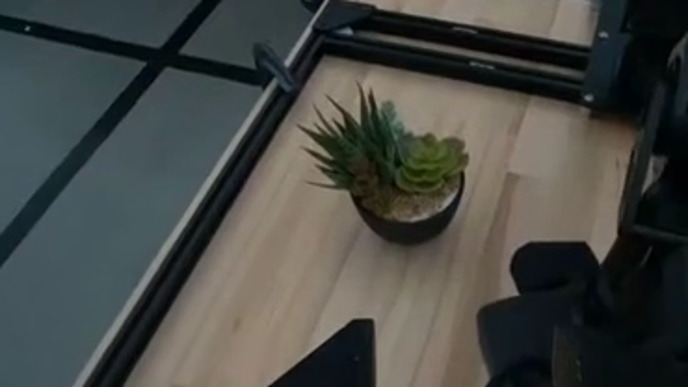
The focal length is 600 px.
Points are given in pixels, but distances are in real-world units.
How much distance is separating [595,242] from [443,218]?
148 millimetres

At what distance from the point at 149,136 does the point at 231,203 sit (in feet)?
4.749

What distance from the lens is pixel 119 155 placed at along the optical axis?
1922 millimetres

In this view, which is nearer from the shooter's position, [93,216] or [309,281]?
[309,281]

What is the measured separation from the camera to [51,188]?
186.6 cm

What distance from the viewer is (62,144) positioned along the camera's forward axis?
198.6cm

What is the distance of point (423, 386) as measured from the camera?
1.539 ft

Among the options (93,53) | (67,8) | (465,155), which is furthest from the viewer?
(67,8)

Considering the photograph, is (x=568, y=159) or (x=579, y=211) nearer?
(x=579, y=211)

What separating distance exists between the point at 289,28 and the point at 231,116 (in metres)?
0.461

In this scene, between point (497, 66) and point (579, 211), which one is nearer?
point (579, 211)

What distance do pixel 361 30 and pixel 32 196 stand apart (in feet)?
4.776

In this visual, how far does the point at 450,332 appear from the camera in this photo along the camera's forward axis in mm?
495

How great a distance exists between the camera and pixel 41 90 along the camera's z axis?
2.165 m

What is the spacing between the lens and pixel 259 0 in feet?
7.775

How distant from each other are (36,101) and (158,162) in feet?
1.838

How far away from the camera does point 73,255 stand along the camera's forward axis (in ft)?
5.566

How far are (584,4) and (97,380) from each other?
2.233 ft

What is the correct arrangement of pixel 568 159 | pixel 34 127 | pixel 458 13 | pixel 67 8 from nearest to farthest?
pixel 568 159 → pixel 458 13 → pixel 34 127 → pixel 67 8

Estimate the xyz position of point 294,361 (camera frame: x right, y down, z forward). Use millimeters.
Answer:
(-40, 140, 498)

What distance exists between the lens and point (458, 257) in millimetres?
540

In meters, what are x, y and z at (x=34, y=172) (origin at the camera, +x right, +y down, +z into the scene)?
(-0.917, -0.057, 1.920)

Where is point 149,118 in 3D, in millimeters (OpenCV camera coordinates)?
(-608, -233, 2020)
